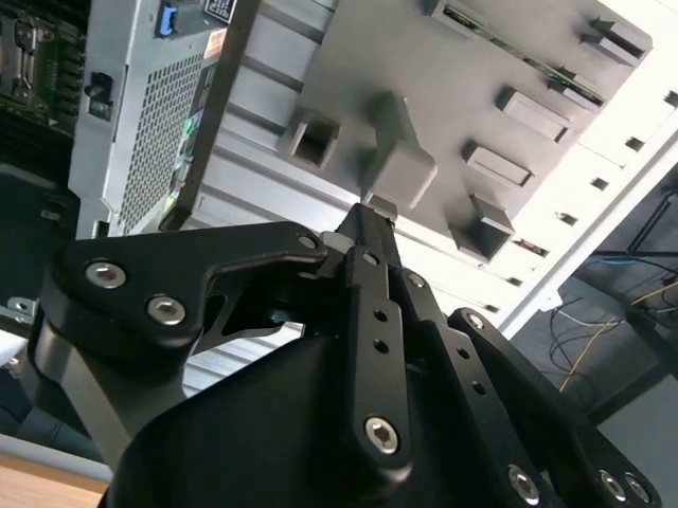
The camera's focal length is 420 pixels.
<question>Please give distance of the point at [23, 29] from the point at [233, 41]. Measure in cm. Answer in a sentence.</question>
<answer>The distance separating the point at [23, 29] and the point at [233, 41] is roughly 14.8 centimeters.</answer>
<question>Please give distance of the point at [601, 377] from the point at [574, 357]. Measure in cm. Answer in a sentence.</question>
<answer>The distance separating the point at [601, 377] and the point at [574, 357] is roughly 16.8 centimeters.</answer>
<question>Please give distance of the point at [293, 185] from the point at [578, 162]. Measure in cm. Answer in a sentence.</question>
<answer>The distance separating the point at [293, 185] and the point at [578, 162] is roughly 24.7 centimeters.</answer>
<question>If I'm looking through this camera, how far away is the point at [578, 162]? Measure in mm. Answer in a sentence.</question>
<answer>Seen from the camera, the point at [578, 162] lies at a depth of 356 millimeters.</answer>
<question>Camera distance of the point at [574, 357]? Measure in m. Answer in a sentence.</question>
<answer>The point at [574, 357] is at a depth of 1.546 meters.</answer>
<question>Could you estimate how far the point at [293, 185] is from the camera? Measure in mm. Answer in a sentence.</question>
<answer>Measured from the camera, the point at [293, 185] is 377 millimeters away.</answer>
